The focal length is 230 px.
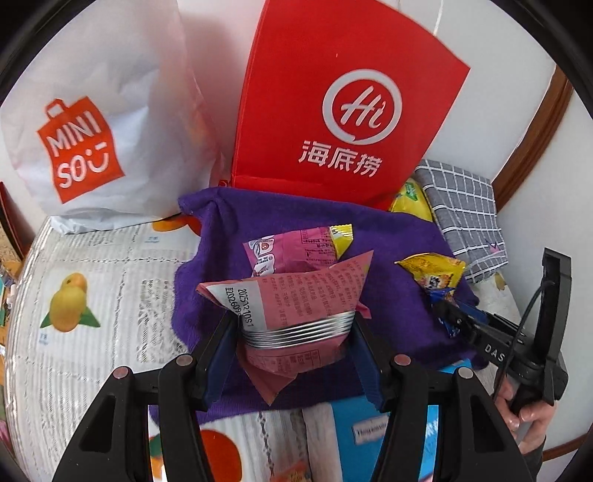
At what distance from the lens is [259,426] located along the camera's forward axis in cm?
13.8

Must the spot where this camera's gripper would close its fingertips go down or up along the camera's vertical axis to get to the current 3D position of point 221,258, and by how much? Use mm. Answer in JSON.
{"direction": "up", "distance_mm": 34}

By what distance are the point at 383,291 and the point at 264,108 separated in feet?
0.751

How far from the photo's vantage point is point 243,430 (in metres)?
0.133

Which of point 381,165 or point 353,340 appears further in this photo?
point 381,165

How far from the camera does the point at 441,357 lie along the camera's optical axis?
7.88 inches

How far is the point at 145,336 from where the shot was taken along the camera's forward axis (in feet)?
0.501

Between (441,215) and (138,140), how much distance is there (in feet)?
1.310

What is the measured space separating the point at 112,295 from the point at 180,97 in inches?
7.36

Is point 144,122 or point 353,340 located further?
point 144,122

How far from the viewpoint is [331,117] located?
0.609ft

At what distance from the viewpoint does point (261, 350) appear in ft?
0.301

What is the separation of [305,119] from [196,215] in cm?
14.4

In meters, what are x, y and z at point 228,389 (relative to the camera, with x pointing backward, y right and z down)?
(-0.128, -0.042, 0.087)

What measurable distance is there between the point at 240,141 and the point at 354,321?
190 millimetres

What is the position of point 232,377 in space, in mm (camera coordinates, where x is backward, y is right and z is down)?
(-139, -42, 83)

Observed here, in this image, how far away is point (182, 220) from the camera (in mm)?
235

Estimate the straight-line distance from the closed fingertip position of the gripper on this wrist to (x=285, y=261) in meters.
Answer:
0.050

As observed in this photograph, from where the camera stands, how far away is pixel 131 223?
208 mm

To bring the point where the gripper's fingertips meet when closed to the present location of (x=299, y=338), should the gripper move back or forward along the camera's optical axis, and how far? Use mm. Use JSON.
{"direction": "back", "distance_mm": 42}

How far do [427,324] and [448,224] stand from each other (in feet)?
0.556

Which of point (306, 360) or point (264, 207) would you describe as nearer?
point (306, 360)

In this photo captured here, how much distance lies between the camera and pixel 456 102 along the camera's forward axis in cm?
26.0

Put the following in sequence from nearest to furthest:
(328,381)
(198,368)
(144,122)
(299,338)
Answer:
1. (198,368)
2. (299,338)
3. (144,122)
4. (328,381)

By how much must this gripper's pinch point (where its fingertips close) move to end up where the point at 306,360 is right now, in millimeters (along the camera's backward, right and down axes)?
(41, 6, 9)

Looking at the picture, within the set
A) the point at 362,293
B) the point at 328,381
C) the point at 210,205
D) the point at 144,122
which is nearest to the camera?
the point at 144,122

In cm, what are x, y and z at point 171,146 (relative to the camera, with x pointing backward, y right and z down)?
(-16.3, -10.7, -9.8)
